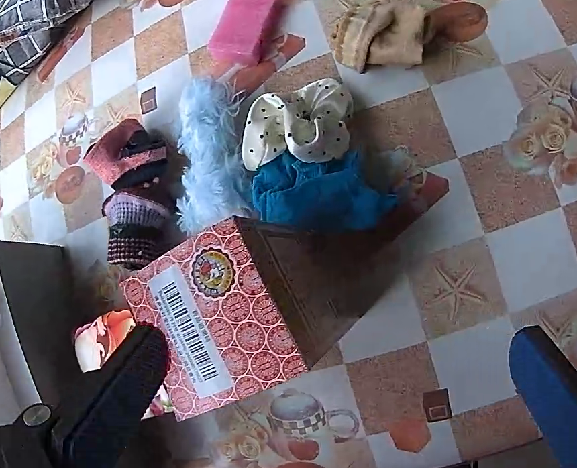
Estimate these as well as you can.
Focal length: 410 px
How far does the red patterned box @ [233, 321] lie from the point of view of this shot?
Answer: 18.0 cm
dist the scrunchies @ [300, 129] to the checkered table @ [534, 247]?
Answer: 19.3 cm
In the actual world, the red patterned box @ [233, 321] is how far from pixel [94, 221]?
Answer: 28.8 cm
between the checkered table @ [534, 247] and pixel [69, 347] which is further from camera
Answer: pixel [69, 347]
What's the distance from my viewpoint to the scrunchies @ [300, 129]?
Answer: 26.8 cm
